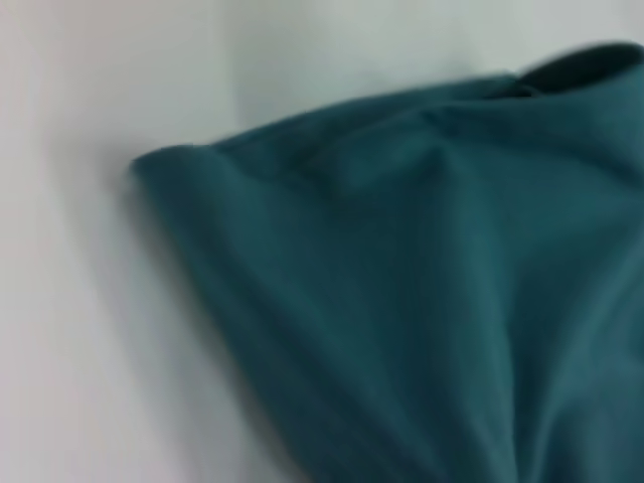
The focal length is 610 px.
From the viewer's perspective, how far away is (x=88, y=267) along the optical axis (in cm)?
18.5

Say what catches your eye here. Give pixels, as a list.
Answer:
- shirt (422, 303)

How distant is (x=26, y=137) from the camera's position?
18.4cm
